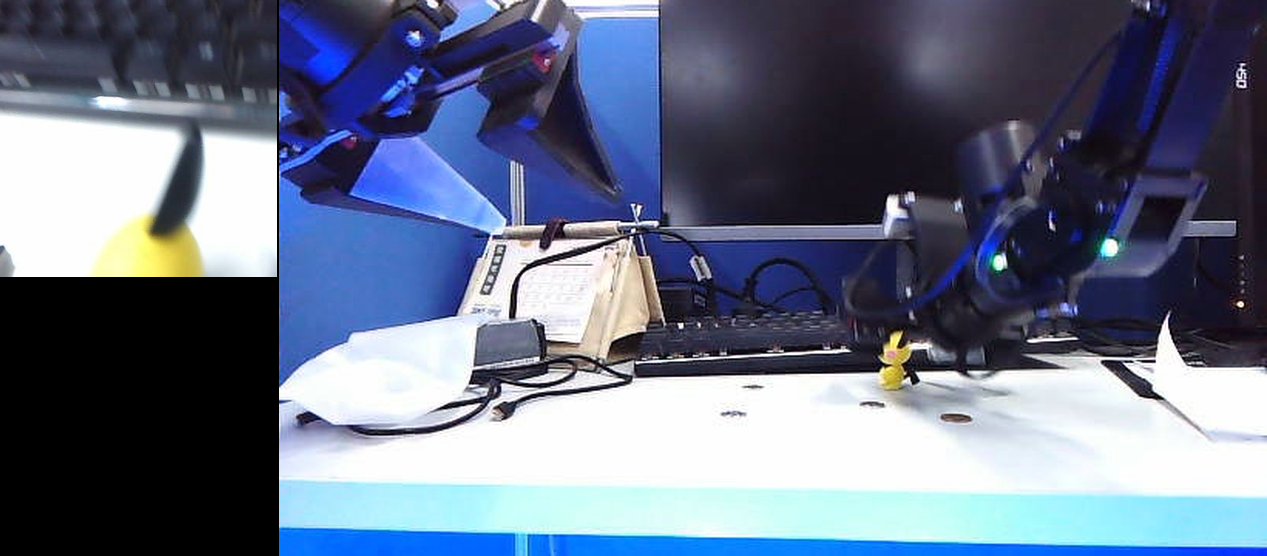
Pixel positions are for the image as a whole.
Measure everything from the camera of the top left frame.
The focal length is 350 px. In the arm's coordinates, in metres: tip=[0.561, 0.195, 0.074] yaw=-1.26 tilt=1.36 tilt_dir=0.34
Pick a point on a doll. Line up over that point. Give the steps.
Doll: pixel (147, 260)
Going straight down, the gripper lands at: (148, 249)
Offset right in the image ≈ 0.003 m
Offset up in the image ≈ -0.009 m
Image right, in the arm's axes = (cos(yaw), sin(yaw)) = (cos(-1.26), sin(-1.26)) = (0.306, -0.952)
Image up, in the arm's axes = (-sin(yaw), cos(yaw)) = (0.952, 0.306)
Move = offset right × image right + offset up × image up = 0.003 × (0.306, -0.952) + (-0.009) × (0.952, 0.306) = (-0.008, -0.006) m
Target = tip + move = (0.561, 0.195) + (-0.008, -0.006) = (0.553, 0.189) m
Distance to move = √((-0.008)² + (-0.006)²) = 0.010 m
Lined up before moving (within 0.02 m)? 0.010 < 0.02, so yes
